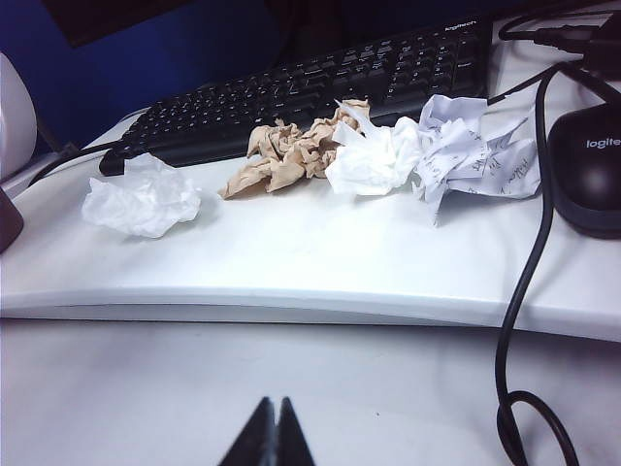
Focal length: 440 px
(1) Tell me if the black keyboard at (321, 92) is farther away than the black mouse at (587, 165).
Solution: yep
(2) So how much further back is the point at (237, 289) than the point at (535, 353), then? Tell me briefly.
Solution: Around 4.8 cm, I think.
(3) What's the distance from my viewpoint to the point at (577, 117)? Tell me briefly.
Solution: Close to 22.5 cm.
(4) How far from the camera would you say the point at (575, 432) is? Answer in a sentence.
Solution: It's about 19.4 cm away.
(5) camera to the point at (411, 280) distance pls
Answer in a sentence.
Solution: That's 22.8 cm.
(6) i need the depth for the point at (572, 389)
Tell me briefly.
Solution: 20.9 cm from the camera.
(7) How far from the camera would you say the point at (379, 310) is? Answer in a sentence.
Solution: I'd estimate 23.2 cm.
